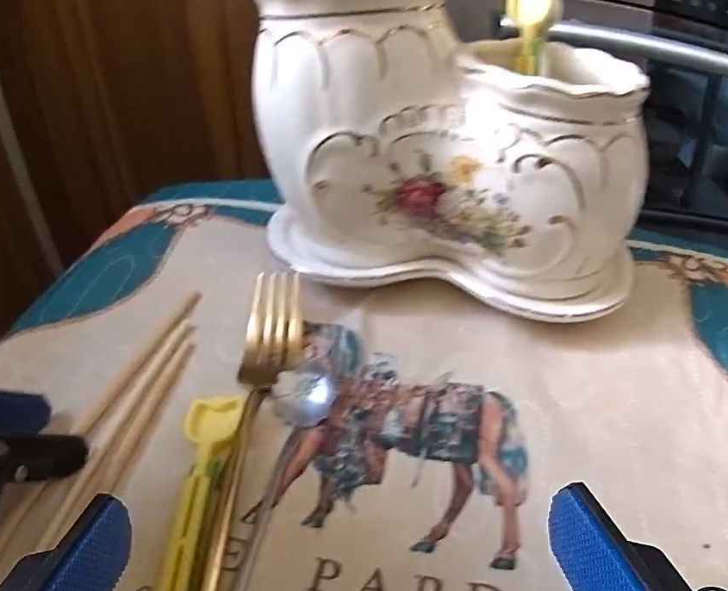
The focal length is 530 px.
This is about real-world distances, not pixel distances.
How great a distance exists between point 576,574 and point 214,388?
0.168 meters

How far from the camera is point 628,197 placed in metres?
0.194

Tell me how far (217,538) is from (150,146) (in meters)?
0.464

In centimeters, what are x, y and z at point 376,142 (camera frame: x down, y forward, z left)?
(-5.9, 19.9, -0.5)

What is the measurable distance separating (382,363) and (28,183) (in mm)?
545

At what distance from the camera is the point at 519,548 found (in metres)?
0.156

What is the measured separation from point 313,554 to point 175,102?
459mm

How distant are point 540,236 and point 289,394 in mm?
117

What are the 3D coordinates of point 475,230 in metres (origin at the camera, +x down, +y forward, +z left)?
(-0.027, 0.215, -0.046)

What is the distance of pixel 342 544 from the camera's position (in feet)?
0.529

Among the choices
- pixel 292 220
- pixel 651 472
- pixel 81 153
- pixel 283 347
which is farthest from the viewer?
pixel 81 153

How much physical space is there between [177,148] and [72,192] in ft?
0.513

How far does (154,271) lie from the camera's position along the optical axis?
0.286 m

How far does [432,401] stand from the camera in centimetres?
21.0

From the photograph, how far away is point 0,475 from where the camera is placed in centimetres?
13.0

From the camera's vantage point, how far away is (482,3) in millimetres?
402

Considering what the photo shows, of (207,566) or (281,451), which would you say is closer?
(207,566)

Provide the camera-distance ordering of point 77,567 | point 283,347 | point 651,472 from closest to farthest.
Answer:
1. point 77,567
2. point 651,472
3. point 283,347

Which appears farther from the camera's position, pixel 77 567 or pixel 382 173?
pixel 382 173

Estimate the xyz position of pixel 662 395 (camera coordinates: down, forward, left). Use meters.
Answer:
(0.040, 0.202, -0.130)

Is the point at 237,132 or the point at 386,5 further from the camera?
the point at 237,132

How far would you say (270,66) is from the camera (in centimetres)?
19.8

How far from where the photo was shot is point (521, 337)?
9.25 inches
